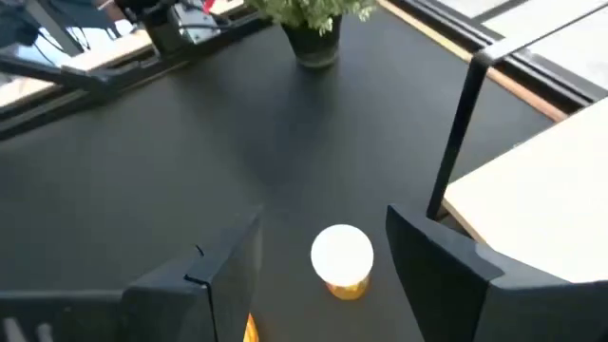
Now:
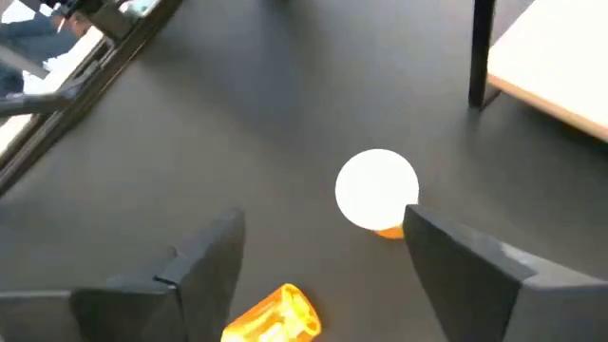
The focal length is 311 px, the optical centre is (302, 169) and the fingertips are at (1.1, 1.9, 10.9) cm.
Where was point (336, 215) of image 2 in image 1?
[306, 270]
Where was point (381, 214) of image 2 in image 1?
[345, 272]
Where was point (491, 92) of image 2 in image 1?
[442, 212]
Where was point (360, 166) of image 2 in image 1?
[336, 237]
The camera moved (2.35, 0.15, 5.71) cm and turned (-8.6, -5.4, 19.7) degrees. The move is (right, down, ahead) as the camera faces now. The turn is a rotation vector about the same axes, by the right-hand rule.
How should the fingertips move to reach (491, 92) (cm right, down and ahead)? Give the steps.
Match in image 1: (442, 212)
Lens distortion: small
Corrected for the turn = (442, 212) rotated by (8.6, 5.4, -19.7) degrees = (477, 110)
Disparity in y = 110 - 92 = 18 px
Pixels from centre = 110 - 169 = -59 px
Depth = (focal length · move down - pixels from centre · move ahead) / disparity = (311 · 0.15 - (-59) · 5.71) / 18 = (46.65 - (-336.89)) / 18 = 383.54 / 18 = 21.3 cm
Right of the camera ≈ 13.1 cm
Down from the camera ≈ -5.3 cm
From the fingertips = (right, down, depth) - fingertips = (13.1, -5.3, 21.3) - (1.1, 1.9, 10.9) = (12.0, -7.2, 10.4) cm
Between the fingers? no
